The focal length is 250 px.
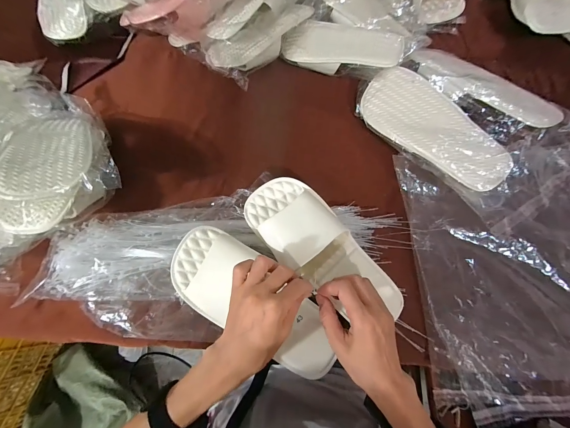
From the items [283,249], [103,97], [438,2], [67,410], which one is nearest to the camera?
[283,249]

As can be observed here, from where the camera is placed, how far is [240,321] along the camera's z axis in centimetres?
25.4

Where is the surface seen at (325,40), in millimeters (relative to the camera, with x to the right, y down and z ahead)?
(80, -337, 486)

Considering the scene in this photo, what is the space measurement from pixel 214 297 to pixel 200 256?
0.065 m

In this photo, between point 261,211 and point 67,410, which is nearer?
point 261,211

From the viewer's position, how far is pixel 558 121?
0.388 meters

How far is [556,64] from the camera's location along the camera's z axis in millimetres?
539

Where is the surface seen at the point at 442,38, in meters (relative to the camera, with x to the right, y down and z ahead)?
(0.359, -0.401, 0.569)

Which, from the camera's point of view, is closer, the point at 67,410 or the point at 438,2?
the point at 438,2

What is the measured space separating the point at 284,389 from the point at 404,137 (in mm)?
514

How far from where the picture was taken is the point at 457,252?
1.252ft

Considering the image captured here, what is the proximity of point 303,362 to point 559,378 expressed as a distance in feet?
1.084

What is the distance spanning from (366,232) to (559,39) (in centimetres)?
64.6

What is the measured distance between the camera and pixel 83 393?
0.874 meters

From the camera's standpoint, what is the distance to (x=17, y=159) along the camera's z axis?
0.320 m

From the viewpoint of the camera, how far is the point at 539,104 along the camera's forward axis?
39.8 centimetres

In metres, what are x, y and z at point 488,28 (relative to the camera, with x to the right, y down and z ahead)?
(0.474, -0.433, 0.581)

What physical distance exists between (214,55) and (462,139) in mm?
460

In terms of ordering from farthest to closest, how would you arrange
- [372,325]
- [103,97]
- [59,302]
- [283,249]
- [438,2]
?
1. [438,2]
2. [103,97]
3. [59,302]
4. [283,249]
5. [372,325]

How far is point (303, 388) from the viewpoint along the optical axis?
1.572 ft

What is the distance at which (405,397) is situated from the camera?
25.9cm

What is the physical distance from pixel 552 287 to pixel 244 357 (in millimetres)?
448
